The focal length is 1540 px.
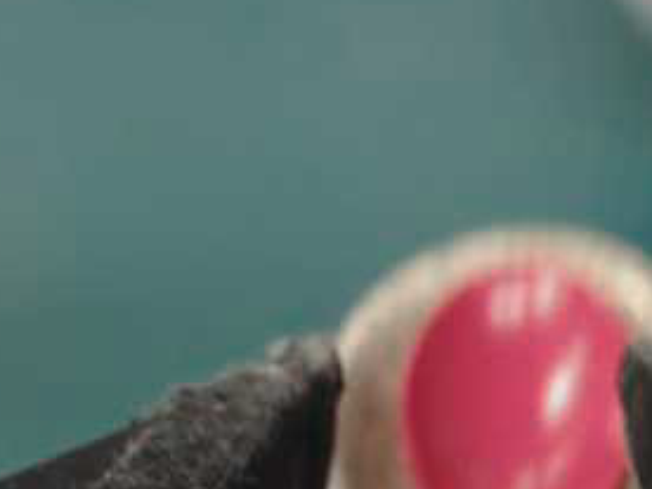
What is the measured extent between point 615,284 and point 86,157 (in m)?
0.164

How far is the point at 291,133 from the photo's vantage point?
15.18 inches

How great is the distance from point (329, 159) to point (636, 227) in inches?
3.15

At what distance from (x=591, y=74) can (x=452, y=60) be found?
3.8 centimetres

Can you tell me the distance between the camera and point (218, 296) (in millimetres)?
336

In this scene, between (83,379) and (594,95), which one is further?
(594,95)

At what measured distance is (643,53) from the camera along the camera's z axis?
392mm

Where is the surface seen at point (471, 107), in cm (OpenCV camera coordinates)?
(3.6, -3.4, 38.3)

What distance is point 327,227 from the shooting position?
0.351 metres

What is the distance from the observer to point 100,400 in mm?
314

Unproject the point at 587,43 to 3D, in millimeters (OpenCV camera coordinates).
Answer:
(68, -52, 400)

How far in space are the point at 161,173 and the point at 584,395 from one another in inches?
5.80

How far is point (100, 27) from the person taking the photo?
448 mm

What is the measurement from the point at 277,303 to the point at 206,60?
0.374ft

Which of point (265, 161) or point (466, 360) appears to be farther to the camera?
point (265, 161)

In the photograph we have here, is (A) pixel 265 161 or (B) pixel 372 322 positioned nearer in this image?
(B) pixel 372 322

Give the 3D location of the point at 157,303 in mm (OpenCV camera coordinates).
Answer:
(-37, 13, 337)

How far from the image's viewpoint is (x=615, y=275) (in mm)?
277

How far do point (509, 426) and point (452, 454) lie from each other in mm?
12

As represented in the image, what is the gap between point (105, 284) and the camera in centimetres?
34.7

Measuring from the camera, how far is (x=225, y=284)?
0.339 meters
